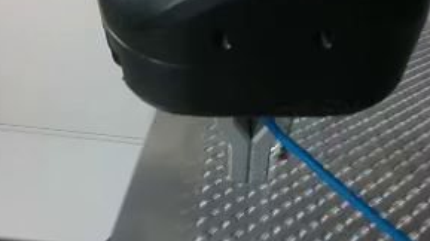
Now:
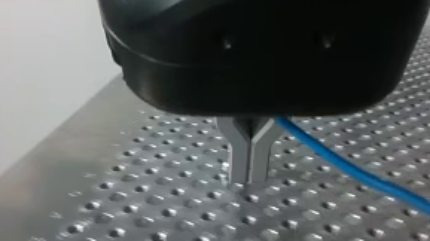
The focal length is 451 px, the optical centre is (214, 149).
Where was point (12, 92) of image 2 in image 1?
[2, 38]
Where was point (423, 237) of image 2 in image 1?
[384, 193]
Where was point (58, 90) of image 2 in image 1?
[49, 38]
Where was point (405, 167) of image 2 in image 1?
[374, 149]
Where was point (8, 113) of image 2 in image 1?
out of view
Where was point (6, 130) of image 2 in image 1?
out of view
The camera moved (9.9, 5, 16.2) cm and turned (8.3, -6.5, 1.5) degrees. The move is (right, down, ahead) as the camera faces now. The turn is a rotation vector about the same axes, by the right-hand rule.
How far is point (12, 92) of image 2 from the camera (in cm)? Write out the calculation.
Same point in image 1: (2, 38)
Lens distortion: small
Corrected for the turn = (2, 38) rotated by (-8.3, 6.5, -1.5) degrees = (64, 113)
Shift in x = 64 - 12 = 52 px
Pixels from centre = 64 - 214 = -150 px
Depth = (focal length · move right - pixels from centre · move ahead) / shift = (451 · 9.9 - (-150) · 16.2) / 52 = (4464.9 - (-2430)) / 52 = 6894.9 / 52 = 132.6 cm
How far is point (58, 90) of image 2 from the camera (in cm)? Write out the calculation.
Same point in image 1: (49, 38)
Lens distortion: small
Corrected for the turn = (49, 38) rotated by (-8.3, 6.5, -1.5) degrees = (106, 111)
Shift in x = 106 - 58 = 48 px
Pixels from centre = 106 - 214 = -108 px
Depth = (focal length · move right - pixels from centre · move ahead) / shift = (451 · 9.9 - (-108) · 16.2) / 48 = (4464.9 - (-1749.6)) / 48 = 6214.5 / 48 = 129.5 cm
